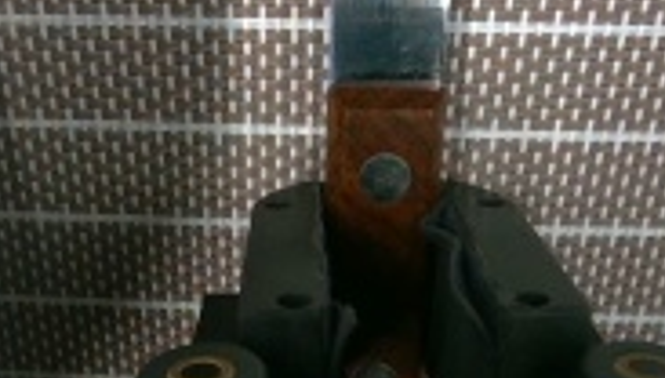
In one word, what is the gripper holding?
Knife
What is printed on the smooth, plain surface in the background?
It isn't smooth or plain; it's woven.
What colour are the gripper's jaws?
The gripper's jaws are black.
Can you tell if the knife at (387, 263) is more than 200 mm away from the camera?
Nope
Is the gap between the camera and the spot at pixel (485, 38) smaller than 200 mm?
Yep
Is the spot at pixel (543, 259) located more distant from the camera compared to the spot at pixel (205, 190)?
Nope
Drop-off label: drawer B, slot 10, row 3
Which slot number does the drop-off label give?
The label gives slot 10.
